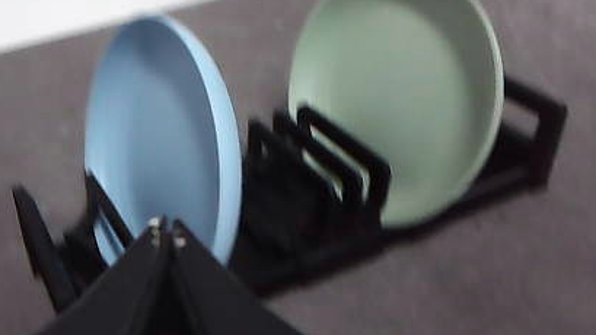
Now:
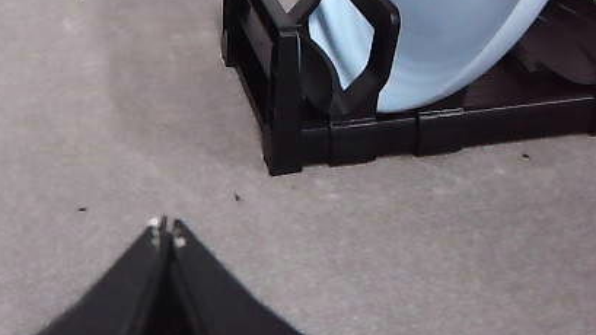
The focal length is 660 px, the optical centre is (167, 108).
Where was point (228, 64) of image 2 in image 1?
[34, 277]
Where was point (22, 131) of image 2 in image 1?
out of view
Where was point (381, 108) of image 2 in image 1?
hidden
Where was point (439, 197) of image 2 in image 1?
out of view
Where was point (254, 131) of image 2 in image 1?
out of view
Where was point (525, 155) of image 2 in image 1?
hidden
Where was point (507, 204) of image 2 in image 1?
out of view
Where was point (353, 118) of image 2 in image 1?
hidden
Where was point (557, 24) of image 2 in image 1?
[273, 191]
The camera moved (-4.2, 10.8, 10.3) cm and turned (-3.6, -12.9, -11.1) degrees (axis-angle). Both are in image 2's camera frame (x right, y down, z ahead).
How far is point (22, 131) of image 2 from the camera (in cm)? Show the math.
In image 1: out of view, so can't triangulate
Depth by eye ~ 35.5 cm
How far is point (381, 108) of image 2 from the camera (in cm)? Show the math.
In image 1: hidden, so can't triangulate
Depth by eye ~ 31.6 cm
